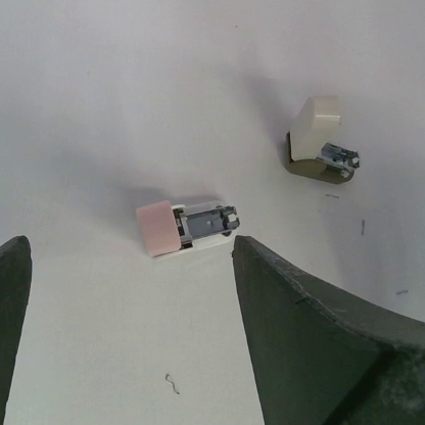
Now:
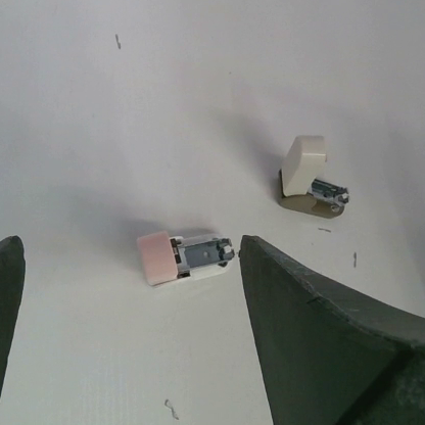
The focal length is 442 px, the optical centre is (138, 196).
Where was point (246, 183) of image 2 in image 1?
[252, 146]
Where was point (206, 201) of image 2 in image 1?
[210, 166]
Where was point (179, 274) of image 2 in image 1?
[181, 246]
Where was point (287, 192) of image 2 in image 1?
[295, 156]
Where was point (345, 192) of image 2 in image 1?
[356, 156]
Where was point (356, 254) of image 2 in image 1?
[364, 222]
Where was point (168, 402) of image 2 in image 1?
[169, 376]
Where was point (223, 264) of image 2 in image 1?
[227, 233]
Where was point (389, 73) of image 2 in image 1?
[404, 27]
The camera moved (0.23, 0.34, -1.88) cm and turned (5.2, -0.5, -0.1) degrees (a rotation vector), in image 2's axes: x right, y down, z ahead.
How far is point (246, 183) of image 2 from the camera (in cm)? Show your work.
Match in image 1: (252, 146)
Lens distortion: small
Without the rotation = (252, 146) rotated by (-5.2, 0.5, 0.1) degrees = (255, 186)
Parallax in x = 255 - 246 = 9 px, too small to triangulate
Depth by eye ≈ 33.1 cm
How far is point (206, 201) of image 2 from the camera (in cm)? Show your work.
Match in image 1: (210, 166)
Lens distortion: small
Without the rotation = (210, 166) rotated by (-5.2, 0.5, 0.1) degrees = (214, 206)
Parallax in x = 214 - 206 = 8 px, too small to triangulate
Depth by eye ≈ 31.1 cm
